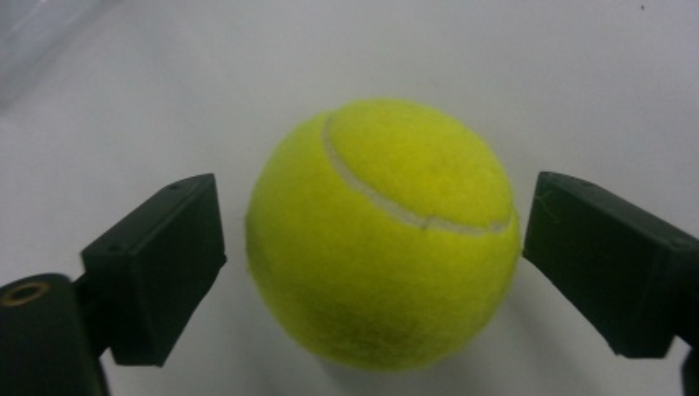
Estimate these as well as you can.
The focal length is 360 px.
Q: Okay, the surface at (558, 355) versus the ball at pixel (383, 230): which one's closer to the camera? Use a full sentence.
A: For the surface at (558, 355) versus the ball at pixel (383, 230), closer to the camera is the ball at pixel (383, 230).
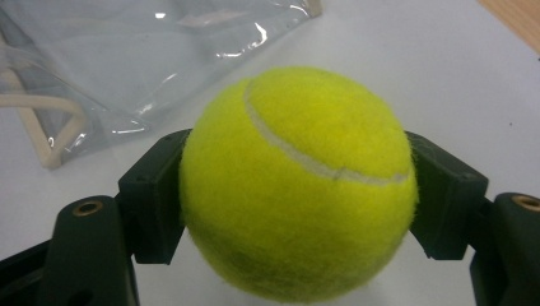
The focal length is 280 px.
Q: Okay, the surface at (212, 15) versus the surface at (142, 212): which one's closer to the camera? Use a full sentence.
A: For the surface at (212, 15) versus the surface at (142, 212), closer to the camera is the surface at (142, 212).
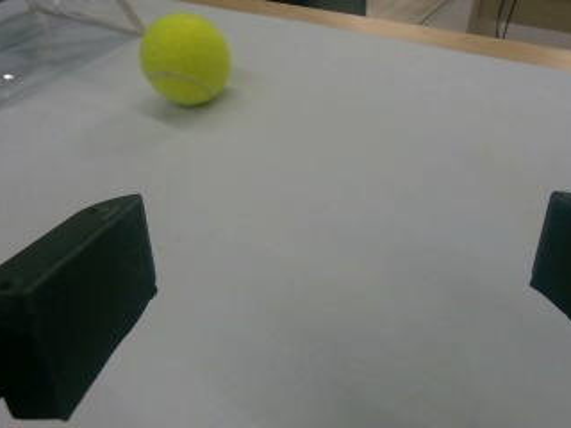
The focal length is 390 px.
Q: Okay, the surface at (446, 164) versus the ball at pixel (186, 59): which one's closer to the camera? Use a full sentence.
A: For the surface at (446, 164) versus the ball at pixel (186, 59), closer to the camera is the surface at (446, 164).
